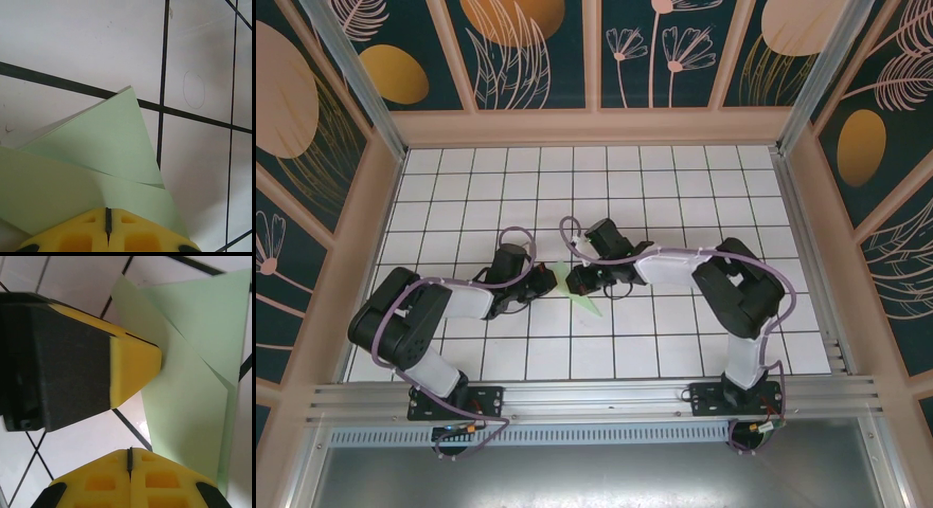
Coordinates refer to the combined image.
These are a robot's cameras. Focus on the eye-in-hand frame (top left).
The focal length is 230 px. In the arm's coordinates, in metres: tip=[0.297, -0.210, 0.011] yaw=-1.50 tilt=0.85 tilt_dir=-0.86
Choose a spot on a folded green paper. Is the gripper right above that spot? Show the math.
Folded green paper: pixel (96, 143)
Spot straight below the gripper: (102, 217)
Gap right in the image ≈ -0.004 m
Gap up in the image ≈ 0.032 m
Image right, in the arm's axes = (cos(yaw), sin(yaw)) = (cos(-1.50), sin(-1.50)) = (0.071, -0.997)
Image up, in the arm's axes = (-sin(yaw), cos(yaw)) = (0.997, 0.071)
Move = gap right * image right + gap up * image up = -0.004 * (0.071, -0.997) + 0.032 * (0.997, 0.071) = (0.032, 0.006) m
Goal = tip + move = (0.297, -0.210) + (0.032, 0.006) = (0.329, -0.204) m
Length of the move = sqrt(0.032^2 + 0.006^2) = 0.033 m
Lined up (within 0.02 m)? 0.033 >= 0.02, so no
